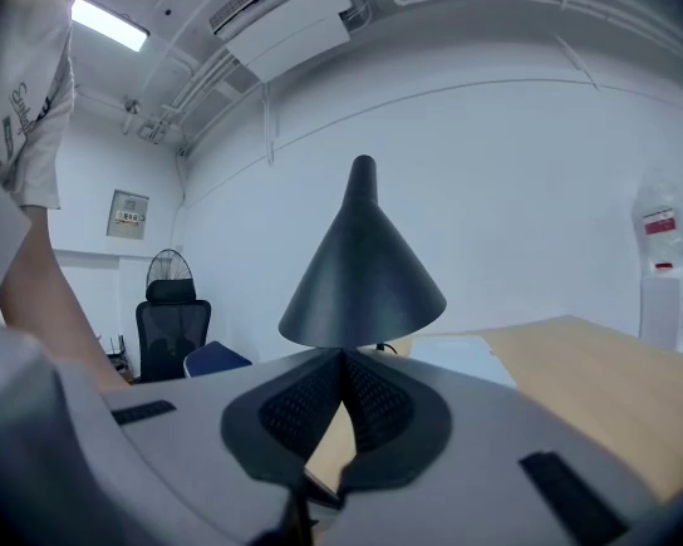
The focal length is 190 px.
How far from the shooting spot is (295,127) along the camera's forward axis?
1.23 meters

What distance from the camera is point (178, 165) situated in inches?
77.54

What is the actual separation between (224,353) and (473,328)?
118.3 cm

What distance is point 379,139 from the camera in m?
0.96

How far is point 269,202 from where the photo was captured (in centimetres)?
131.7

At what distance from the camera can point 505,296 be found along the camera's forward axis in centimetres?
71.2

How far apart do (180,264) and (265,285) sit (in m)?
0.84

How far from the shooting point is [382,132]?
3.111 feet

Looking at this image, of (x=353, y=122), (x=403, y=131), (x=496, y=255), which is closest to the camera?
(x=496, y=255)

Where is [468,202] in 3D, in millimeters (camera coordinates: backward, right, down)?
(-775, 622, -334)

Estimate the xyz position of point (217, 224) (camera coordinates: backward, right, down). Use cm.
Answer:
(-162.3, -120.9, -45.7)

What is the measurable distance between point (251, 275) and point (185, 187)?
206.8cm

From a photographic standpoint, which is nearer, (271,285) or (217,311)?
(271,285)

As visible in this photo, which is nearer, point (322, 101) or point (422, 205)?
point (422, 205)

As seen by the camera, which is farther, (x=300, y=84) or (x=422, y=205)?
(x=300, y=84)

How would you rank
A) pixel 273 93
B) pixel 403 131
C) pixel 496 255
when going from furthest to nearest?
1. pixel 273 93
2. pixel 403 131
3. pixel 496 255

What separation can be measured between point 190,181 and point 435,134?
291.2 cm

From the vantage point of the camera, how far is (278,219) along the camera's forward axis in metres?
1.27

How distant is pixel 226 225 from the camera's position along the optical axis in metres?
1.55

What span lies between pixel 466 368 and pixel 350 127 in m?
1.37

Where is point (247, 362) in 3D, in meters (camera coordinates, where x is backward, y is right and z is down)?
(-0.905, -0.489, 0.474)

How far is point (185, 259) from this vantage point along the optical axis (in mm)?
1951

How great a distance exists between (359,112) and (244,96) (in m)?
1.49
